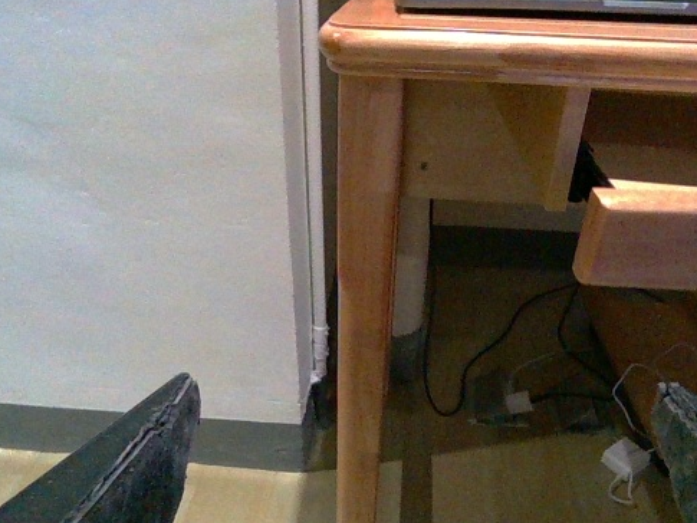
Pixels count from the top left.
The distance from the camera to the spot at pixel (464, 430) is 100 cm.
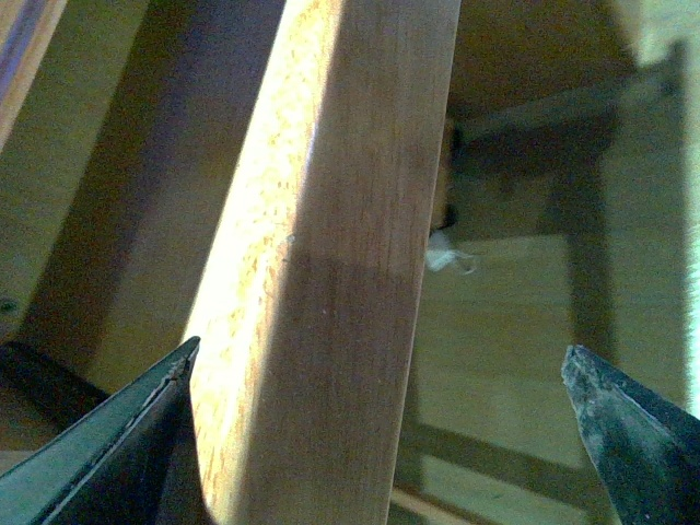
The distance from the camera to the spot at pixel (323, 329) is 9 cm.
